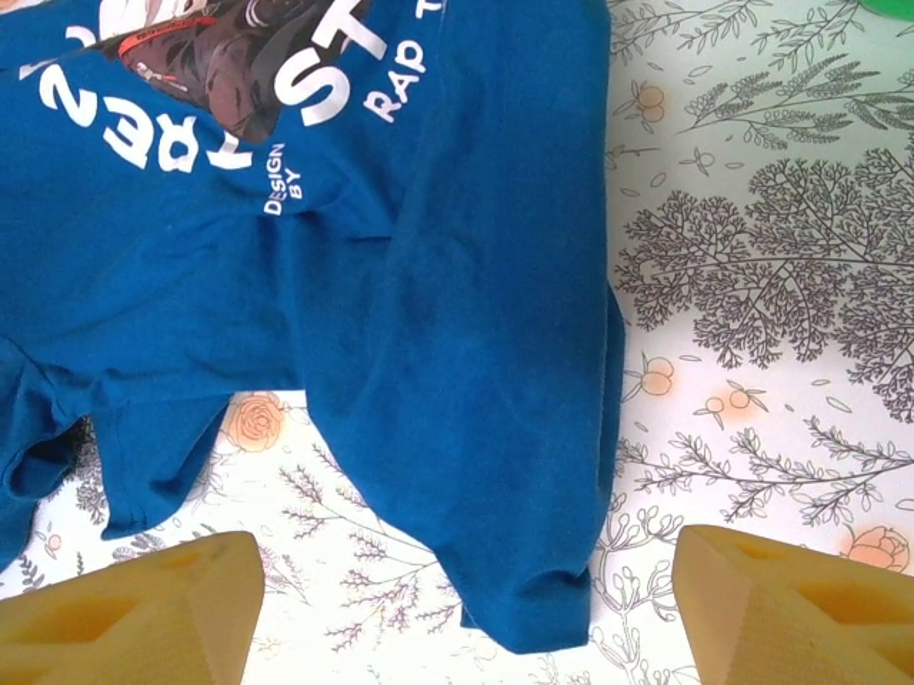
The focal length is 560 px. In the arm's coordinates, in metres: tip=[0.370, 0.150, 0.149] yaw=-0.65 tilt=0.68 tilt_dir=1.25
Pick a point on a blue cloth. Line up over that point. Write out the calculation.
Blue cloth: at (423, 288)
Where the gripper would land: (539, 504)
Gap right in the image ≈ -0.043 m
Gap up in the image ≈ 0.081 m
Image right, in the arm's axes = (cos(yaw), sin(yaw)) = (cos(-0.65), sin(-0.65)) = (0.796, -0.605)
Image up, in the arm's axes = (-sin(yaw), cos(yaw)) = (0.605, 0.796)
Move = gap right × image right + gap up × image up = -0.043 × (0.796, -0.605) + 0.081 × (0.605, 0.796) = (0.015, 0.090) m
Target = tip + move = (0.370, 0.150) + (0.015, 0.090) = (0.385, 0.240) m
Length of the move = √(0.015² + 0.090²) = 0.091 m
Lined up already (within 0.02 m)? 0.091 ≥ 0.02, so no
